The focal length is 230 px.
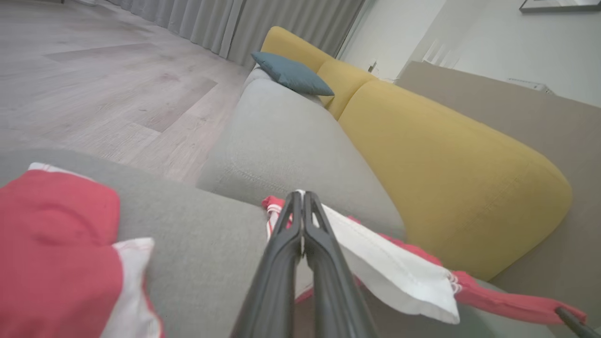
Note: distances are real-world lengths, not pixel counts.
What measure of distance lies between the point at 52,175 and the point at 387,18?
2.700 m

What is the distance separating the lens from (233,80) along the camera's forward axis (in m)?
2.402

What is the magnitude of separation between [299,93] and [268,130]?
3.161 feet

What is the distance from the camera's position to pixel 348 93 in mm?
1543

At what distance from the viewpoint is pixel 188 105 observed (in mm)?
1397

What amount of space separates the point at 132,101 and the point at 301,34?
106.14 inches

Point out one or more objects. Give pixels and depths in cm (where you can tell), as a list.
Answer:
- blue pillow (291, 72): 148.2 cm
- white cloth (390, 277)

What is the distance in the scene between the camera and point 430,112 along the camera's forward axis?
2.763 feet

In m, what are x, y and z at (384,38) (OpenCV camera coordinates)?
(0.769, -1.287, 2.068)

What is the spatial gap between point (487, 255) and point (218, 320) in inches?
28.52

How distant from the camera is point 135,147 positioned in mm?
877

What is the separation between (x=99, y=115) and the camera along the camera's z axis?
0.918m

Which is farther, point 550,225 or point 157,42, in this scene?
point 157,42

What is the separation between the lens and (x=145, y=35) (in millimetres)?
2201

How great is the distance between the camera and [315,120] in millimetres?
1017

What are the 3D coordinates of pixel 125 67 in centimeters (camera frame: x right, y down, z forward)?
(-110.2, -69.8, 140.0)

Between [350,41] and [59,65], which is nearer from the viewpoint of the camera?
[59,65]

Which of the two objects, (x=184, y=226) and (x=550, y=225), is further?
(x=550, y=225)
